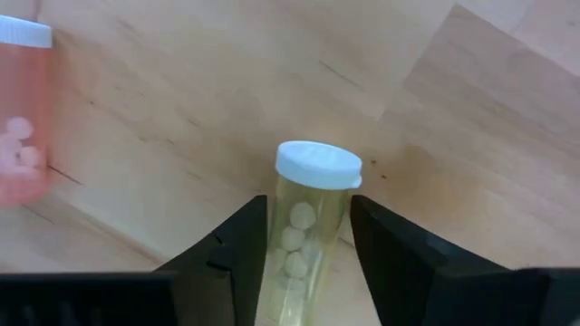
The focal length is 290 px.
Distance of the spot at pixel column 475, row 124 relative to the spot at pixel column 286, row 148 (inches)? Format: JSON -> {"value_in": 2.5}
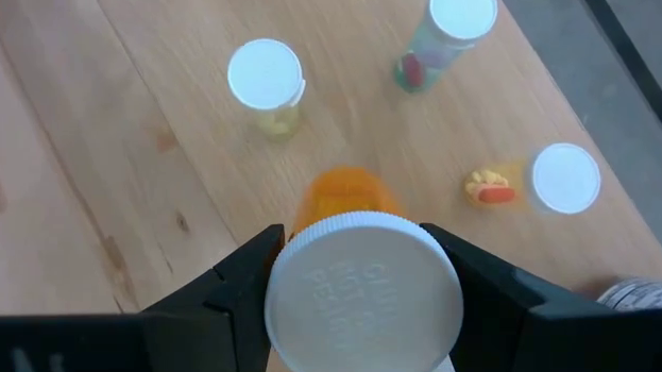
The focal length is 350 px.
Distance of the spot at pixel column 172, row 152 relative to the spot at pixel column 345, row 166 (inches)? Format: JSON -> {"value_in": 8.2}
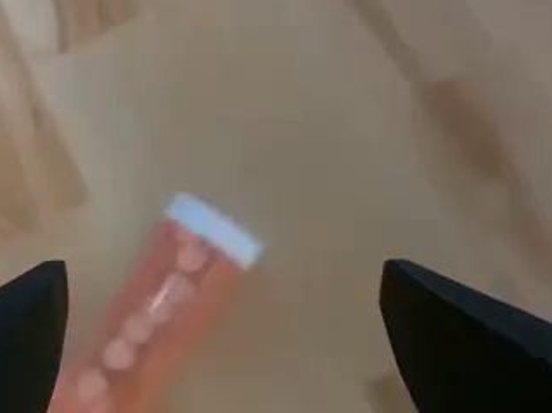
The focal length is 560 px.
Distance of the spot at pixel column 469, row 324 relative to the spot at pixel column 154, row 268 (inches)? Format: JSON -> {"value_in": 3.5}
